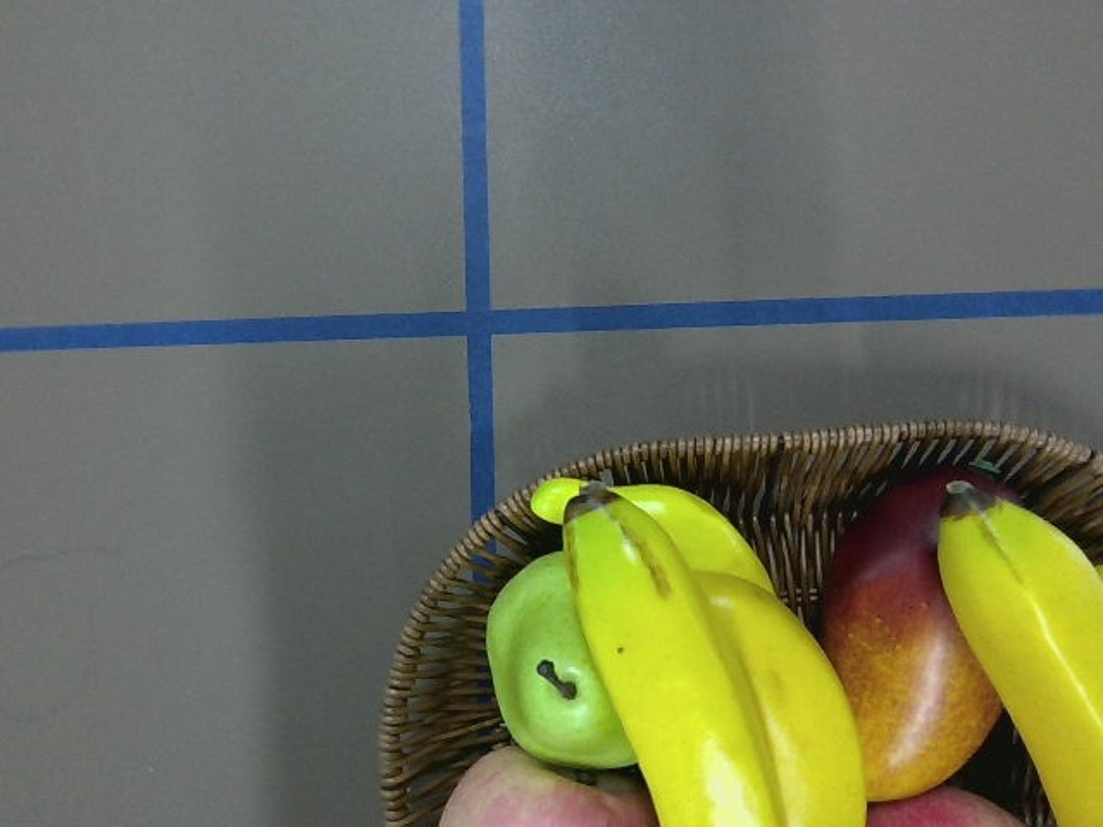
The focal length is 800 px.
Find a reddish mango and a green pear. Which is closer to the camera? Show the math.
Reddish mango: at (903, 638), depth ≈ 25.7 cm
Green pear: at (554, 664), depth ≈ 23.2 cm
Compare the depths: 23.2 < 25.7
Answer: green pear
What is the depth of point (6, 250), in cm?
33.7
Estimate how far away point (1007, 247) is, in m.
0.315
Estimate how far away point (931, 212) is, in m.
0.316
